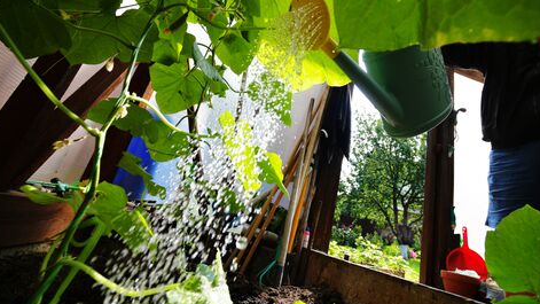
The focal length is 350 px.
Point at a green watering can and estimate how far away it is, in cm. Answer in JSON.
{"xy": [384, 73], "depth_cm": 80.9}
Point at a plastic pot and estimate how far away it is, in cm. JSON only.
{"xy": [460, 283], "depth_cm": 120.9}
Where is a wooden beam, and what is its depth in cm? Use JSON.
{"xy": [438, 201], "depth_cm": 187.1}
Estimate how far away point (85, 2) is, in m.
0.638
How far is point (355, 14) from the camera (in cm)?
38.2
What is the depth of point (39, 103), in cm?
90.5
